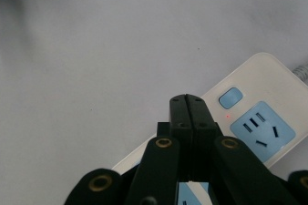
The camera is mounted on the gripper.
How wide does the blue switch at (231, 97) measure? 1.2 cm
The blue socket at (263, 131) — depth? 14.4 cm
